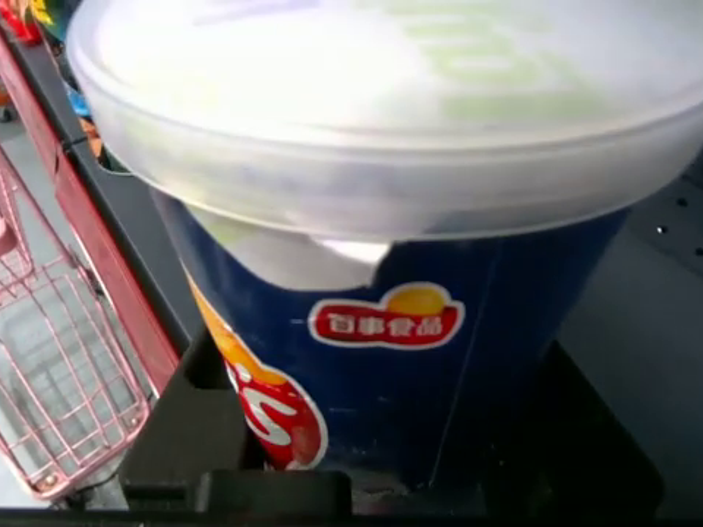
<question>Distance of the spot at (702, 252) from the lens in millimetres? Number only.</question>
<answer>311</answer>
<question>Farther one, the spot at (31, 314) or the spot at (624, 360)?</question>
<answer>spot at (31, 314)</answer>
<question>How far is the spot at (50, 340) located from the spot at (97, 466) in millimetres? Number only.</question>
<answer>428</answer>
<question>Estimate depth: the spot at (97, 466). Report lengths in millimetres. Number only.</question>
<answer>1036</answer>
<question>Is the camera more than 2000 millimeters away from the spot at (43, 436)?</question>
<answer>no</answer>
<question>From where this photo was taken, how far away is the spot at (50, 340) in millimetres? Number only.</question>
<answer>1280</answer>
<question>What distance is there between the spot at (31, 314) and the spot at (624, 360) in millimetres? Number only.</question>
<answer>1504</answer>
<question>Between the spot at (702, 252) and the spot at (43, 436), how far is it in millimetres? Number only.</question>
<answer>1310</answer>
